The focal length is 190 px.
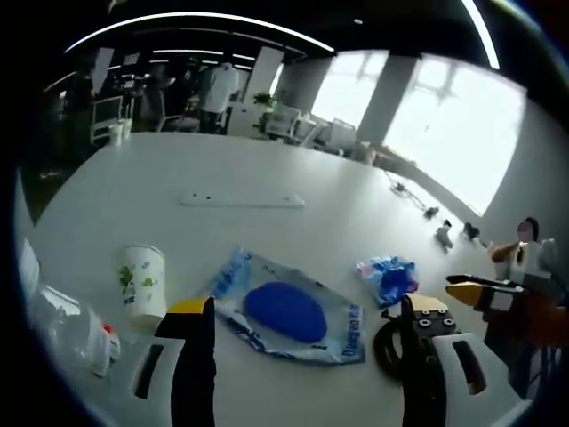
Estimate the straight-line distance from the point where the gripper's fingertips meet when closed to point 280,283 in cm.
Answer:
13.5

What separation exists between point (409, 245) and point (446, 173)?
192.2cm

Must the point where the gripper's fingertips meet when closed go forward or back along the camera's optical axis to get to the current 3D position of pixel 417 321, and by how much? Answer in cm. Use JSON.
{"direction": "back", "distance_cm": 5.4}

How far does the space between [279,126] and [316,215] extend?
9.445 ft

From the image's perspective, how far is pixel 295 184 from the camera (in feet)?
1.862

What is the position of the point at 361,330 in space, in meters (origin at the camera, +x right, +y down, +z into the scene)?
(0.078, 0.148, 0.210)

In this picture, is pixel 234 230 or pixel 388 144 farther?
pixel 388 144

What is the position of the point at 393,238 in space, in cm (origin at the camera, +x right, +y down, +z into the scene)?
(26.2, 5.8, 49.9)

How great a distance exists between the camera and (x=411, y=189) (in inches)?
47.89

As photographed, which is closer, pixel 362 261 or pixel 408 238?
pixel 362 261

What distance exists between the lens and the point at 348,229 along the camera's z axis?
0.454m

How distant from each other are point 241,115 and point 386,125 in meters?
2.209

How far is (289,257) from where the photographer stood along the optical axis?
1.037 feet

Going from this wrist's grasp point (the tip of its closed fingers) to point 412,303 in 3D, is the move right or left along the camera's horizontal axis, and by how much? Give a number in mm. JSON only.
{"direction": "right", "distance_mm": 67}

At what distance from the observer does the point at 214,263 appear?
25.1 centimetres

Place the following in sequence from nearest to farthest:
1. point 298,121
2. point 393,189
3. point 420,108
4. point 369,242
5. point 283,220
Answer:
point 283,220
point 369,242
point 393,189
point 420,108
point 298,121

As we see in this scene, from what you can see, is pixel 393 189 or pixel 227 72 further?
pixel 227 72

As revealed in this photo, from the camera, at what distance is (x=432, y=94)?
1637 mm

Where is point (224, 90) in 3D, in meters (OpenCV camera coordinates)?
(-0.917, -1.507, 1.700)

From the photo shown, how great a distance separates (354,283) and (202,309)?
10.92 inches

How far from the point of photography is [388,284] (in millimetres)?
313

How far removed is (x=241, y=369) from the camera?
14.6 centimetres

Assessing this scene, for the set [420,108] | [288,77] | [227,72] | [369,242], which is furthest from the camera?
[288,77]

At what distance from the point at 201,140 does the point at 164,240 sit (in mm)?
594

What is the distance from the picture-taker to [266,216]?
1.272 feet

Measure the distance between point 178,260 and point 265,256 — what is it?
0.140m

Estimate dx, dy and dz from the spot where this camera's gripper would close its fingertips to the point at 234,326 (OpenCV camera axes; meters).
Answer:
(-0.076, 0.073, 0.058)
